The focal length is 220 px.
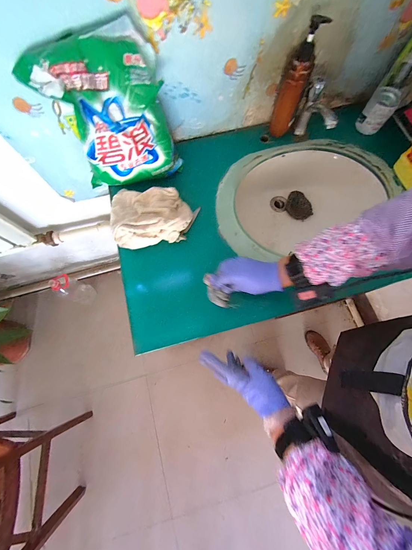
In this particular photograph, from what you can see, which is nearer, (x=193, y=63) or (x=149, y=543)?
(x=193, y=63)

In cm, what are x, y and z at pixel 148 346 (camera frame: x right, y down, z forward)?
(-11.7, 14.8, 45.5)

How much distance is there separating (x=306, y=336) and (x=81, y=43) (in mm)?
1311

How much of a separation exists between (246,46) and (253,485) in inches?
63.50

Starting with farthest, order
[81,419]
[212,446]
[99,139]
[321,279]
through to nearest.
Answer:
[212,446]
[81,419]
[99,139]
[321,279]

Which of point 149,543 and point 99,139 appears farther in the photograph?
point 149,543

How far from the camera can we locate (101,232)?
853 millimetres

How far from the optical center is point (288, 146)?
59.9cm

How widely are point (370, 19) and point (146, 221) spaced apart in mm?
619

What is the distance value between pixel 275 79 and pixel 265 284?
19.75 inches

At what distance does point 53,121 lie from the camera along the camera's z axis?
48.9 cm

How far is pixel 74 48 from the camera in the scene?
36.0 cm

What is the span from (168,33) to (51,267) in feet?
3.437

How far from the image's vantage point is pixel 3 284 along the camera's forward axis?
43.57 inches

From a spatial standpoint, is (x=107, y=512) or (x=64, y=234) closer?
(x=64, y=234)

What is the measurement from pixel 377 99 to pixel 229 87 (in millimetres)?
375

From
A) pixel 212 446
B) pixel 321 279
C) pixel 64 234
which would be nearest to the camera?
pixel 321 279

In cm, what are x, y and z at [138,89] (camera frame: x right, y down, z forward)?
(-12.6, -34.6, 41.1)

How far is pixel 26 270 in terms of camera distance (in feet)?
3.438

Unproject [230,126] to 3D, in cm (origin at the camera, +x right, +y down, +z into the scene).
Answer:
(6.9, -41.3, 61.2)

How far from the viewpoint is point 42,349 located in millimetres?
1206

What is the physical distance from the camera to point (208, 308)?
0.496m

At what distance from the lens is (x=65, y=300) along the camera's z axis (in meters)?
1.287
